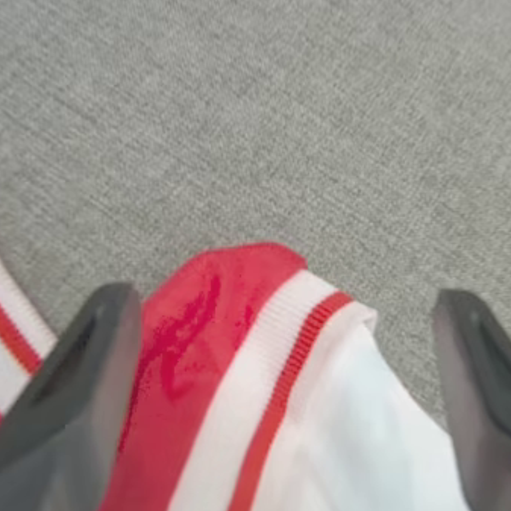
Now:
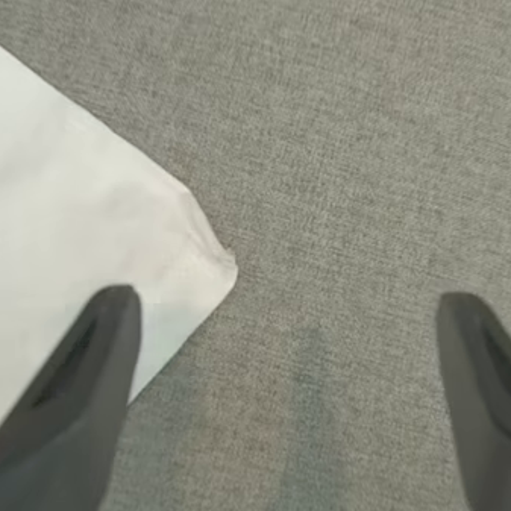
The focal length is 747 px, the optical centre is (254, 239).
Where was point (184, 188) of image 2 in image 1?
out of view
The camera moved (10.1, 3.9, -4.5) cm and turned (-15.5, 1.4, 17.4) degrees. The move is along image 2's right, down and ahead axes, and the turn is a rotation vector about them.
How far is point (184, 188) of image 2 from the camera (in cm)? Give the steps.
Match in image 1: out of view, so can't triangulate
Depth by eye ≈ 19.5 cm
